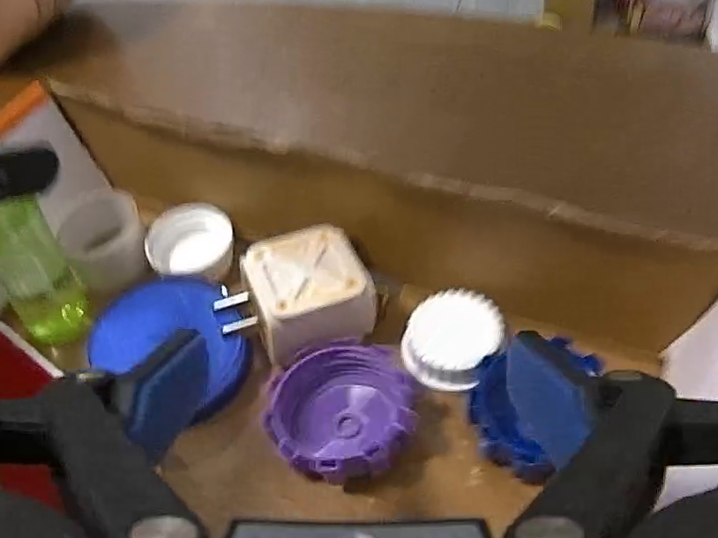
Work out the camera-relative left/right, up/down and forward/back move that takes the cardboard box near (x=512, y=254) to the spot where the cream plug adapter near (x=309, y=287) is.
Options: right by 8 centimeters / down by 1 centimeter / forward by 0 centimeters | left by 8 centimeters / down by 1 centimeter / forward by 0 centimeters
left by 8 centimeters / down by 1 centimeter / forward by 0 centimeters
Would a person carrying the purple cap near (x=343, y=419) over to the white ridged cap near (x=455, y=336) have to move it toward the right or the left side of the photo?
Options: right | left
right
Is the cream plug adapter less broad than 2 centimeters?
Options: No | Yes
No
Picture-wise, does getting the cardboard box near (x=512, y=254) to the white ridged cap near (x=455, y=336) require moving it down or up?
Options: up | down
down
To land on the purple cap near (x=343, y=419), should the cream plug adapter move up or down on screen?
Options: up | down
down
